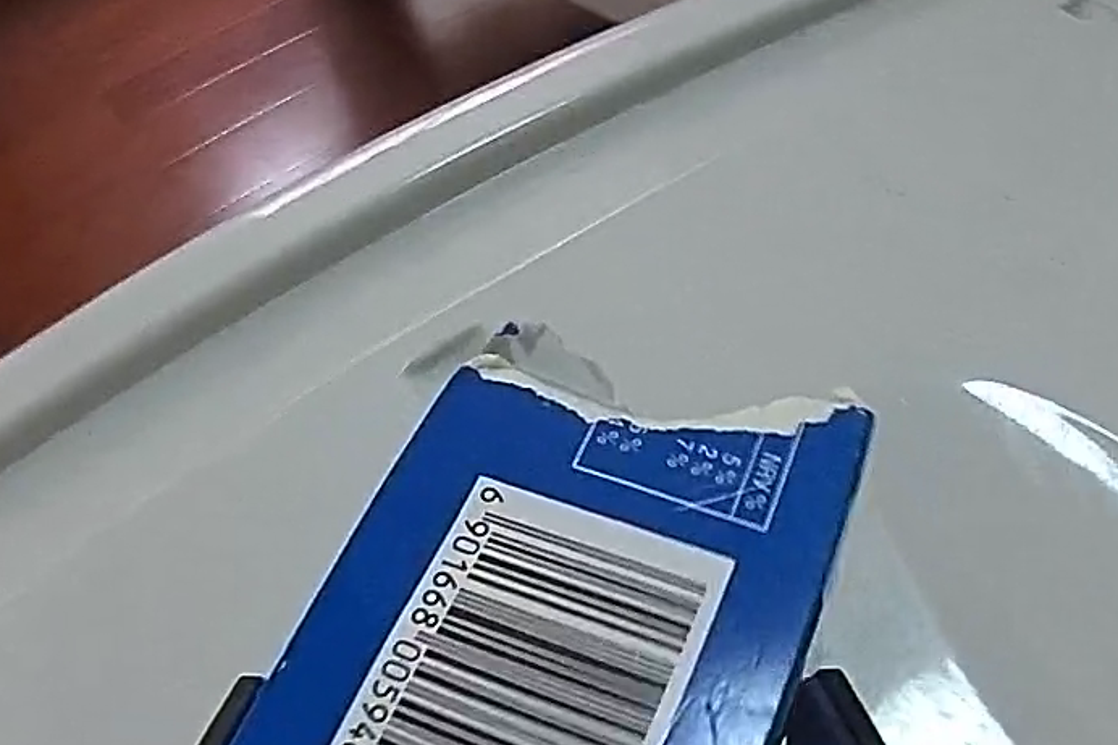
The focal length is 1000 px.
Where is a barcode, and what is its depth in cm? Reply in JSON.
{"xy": [506, 728], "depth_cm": 8.7}
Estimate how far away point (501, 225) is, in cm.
21.1
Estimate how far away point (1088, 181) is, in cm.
20.0
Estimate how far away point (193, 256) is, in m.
0.211
